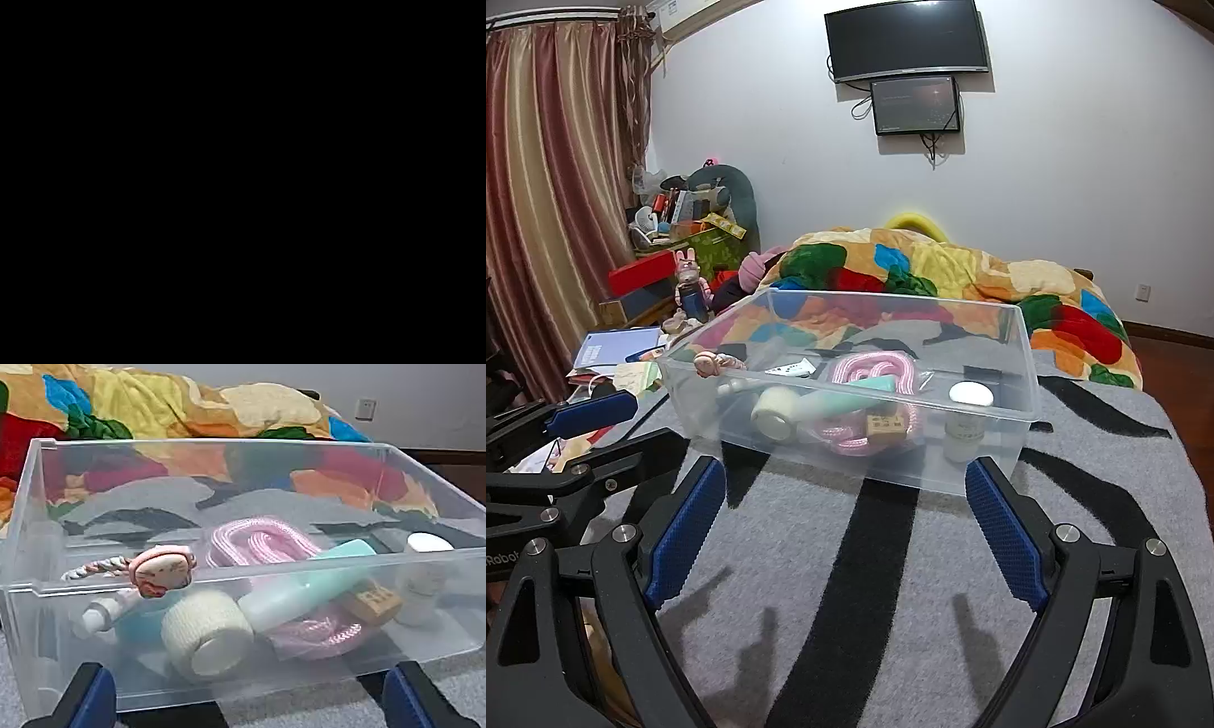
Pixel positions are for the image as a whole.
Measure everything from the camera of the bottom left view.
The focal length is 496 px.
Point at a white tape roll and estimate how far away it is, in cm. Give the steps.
Pixel: (212, 631)
Endpoints: (171, 660), (241, 608)
Apparent size = √((241 − 171)² + (660 − 608)²) = 87 px
Actual size ≈ 3.6 cm
Distance = focal length × actual size ÷ apparent size = 496 × 3.6 ÷ 87 = 20.5 cm
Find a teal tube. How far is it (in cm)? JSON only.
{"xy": [308, 579], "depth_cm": 19.4}
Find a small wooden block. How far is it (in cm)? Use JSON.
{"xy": [373, 601], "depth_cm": 21.3}
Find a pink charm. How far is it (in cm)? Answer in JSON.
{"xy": [163, 572], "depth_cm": 16.3}
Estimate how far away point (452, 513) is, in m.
0.297
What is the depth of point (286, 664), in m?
0.218
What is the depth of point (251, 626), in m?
0.198
